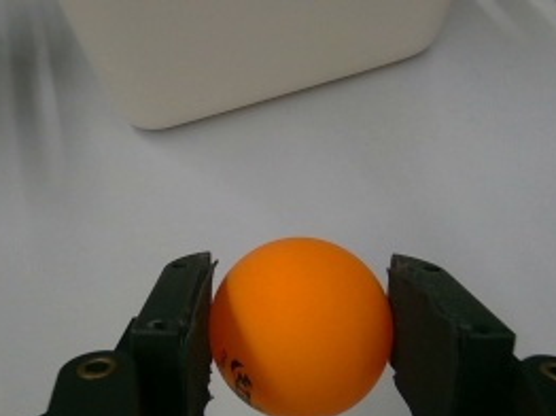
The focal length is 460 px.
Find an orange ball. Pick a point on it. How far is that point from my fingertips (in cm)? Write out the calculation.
Where the fingertips would meet: at (290, 281), depth ≈ 11.2 cm
Orange ball: at (300, 325), depth ≈ 7.2 cm
Forward = object depth − fingertip depth = 7.2 − 11.2 = -4.0 cm
Right of the fingertips ≈ -0.2 cm
Down from the fingertips ≈ 0.5 cm
Straight-line distance = √(forward² + right² + down²) = √((-4.0)² + (-0.2)² + 0.5²) = 4.0 cm
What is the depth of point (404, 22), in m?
0.30
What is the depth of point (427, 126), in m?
0.32
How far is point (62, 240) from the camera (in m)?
0.29
